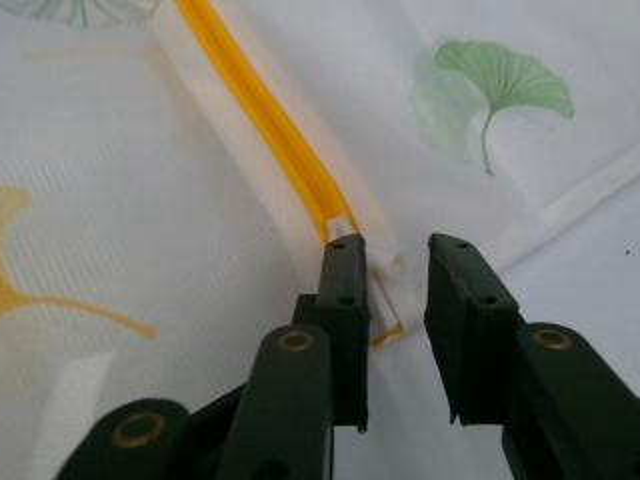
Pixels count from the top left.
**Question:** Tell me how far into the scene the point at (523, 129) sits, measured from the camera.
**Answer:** ~6.4 inches.

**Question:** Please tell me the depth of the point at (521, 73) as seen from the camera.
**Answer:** ~6.6 inches.

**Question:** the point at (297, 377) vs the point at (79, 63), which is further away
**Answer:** The point at (79, 63).

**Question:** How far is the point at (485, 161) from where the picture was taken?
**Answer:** ~6.2 inches.

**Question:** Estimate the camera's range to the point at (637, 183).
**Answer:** ~6.7 inches.

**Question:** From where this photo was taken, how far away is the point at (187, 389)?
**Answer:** ~3.9 inches.

